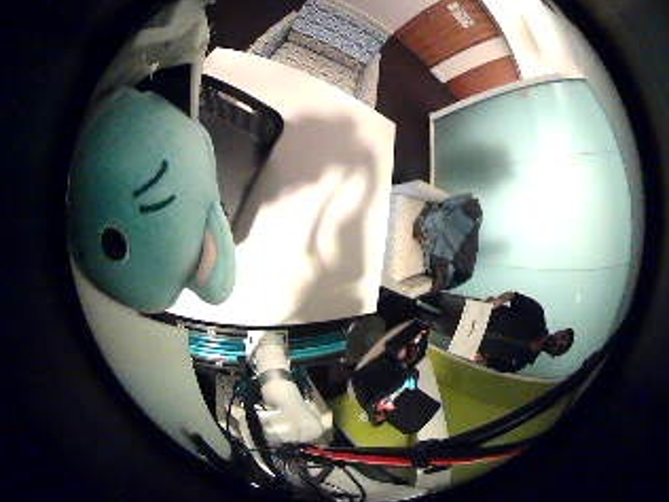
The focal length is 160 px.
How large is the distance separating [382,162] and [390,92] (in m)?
2.048

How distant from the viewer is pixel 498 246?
1128 millimetres

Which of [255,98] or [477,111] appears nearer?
[255,98]

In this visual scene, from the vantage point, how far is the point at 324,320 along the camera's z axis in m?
0.565

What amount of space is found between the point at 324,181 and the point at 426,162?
2.150 metres

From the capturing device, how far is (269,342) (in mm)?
472

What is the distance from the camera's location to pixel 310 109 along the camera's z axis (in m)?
0.363

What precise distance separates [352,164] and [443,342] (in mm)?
2289

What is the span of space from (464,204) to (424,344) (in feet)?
4.071

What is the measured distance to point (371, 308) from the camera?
59.6 cm

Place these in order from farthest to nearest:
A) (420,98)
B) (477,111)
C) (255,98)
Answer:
(420,98) → (477,111) → (255,98)

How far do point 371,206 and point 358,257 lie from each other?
0.182 meters

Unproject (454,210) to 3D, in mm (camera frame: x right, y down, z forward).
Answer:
(986, -292, 1052)

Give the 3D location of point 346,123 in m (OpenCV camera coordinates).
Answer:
(0.029, -0.425, 0.424)

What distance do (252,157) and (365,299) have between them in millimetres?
571

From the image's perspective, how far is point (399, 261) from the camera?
106.9cm

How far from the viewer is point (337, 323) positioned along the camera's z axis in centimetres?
58.8

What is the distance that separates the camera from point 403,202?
1.014 meters

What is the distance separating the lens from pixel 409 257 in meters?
1.117

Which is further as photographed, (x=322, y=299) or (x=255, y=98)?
(x=322, y=299)

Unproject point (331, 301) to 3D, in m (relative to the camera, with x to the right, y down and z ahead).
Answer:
(-0.012, 0.164, 0.512)

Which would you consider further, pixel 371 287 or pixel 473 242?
pixel 473 242

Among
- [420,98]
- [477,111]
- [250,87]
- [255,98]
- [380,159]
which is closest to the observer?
[255,98]
